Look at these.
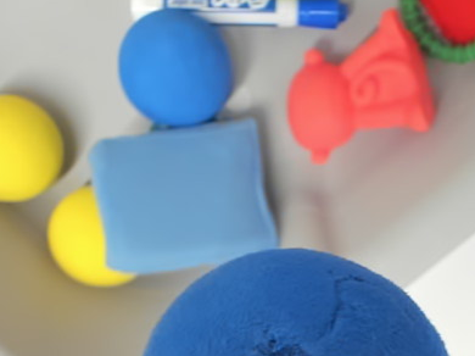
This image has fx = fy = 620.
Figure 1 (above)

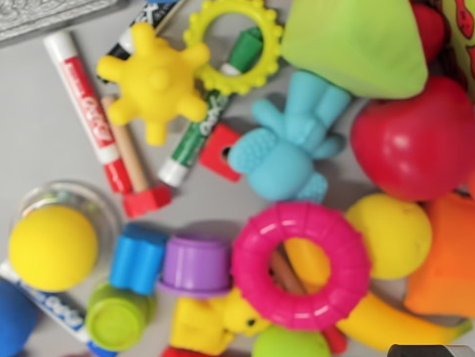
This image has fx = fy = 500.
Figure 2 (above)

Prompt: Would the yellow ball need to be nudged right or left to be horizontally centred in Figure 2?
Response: Right

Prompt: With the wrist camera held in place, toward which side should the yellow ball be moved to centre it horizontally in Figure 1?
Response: Right

